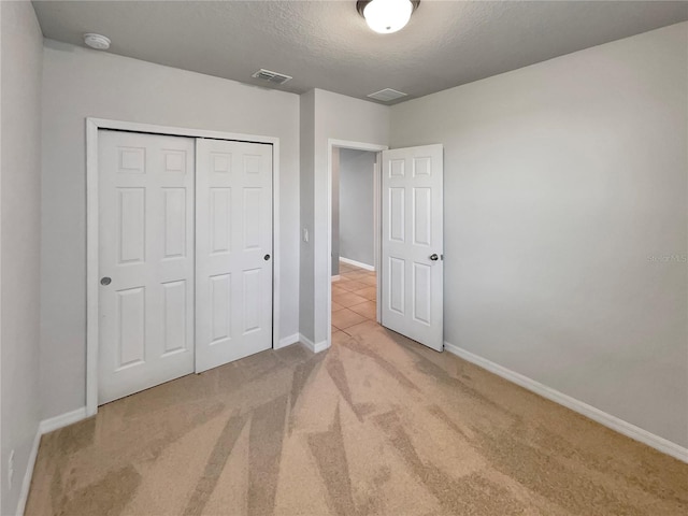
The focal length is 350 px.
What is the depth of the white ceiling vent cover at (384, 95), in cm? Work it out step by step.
Edges: (367, 95), (407, 94)
Actual size: about 37.2 cm
Size in pixels = sqrt((407 - 367)^2 + (95 - 94)^2) = 40 px
Distance from the camera = focal length * actual size / size in pixels = 350 * 37.2 / 40 = 325.5 cm
